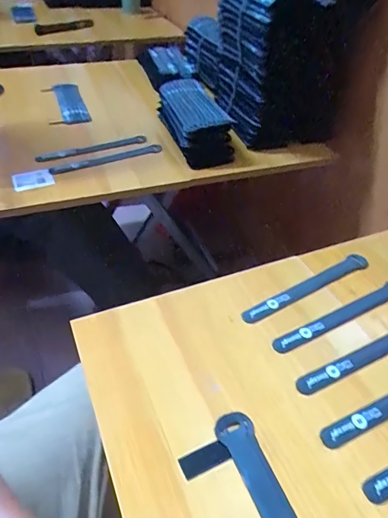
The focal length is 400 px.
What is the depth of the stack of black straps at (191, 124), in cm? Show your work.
Opposite edges: (172, 80), (224, 164)
Real size ≈ 18.3 cm
Apparent size = √((224 − 172)² + (164 − 80)²) = 99 px
Distance = focal length × real size / apparent size = 400 × 18.3 / 99 = 73.9 cm
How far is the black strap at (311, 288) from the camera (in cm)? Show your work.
Opposite edges: (242, 319), (364, 258)
Real size ≈ 16.8 cm
Apparent size = √((364 − 242)² + (319 − 258)²) = 136 px
Distance = focal length × real size / apparent size = 400 × 16.8 / 136 = 49.4 cm
